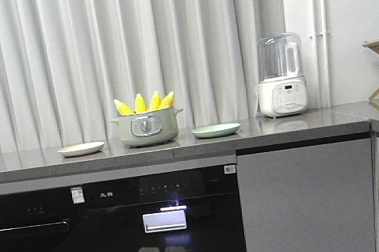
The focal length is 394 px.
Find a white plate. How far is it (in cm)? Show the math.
Position in the image: (80, 147)
Edge pixels: (59, 153), (103, 147)
Size in the image = sqrt((103 - 59)**2 + (153 - 147)**2) = 44 px
Physical size ~ 20.0 cm
Depth = focal length * physical size / size in the image = 394 * 20.0 / 44 = 179.1 cm
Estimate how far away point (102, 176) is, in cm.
149.5
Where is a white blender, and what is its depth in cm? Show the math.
Position in the image: (282, 77)
Edge pixels: (281, 33), (281, 116)
Size in the image = 116 - 33 = 83 px
Physical size ~ 36.8 cm
Depth = focal length * physical size / size in the image = 394 * 36.8 / 83 = 174.7 cm
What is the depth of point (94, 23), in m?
1.957
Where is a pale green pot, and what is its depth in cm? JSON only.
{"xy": [143, 129], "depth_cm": 151.9}
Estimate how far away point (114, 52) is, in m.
2.023
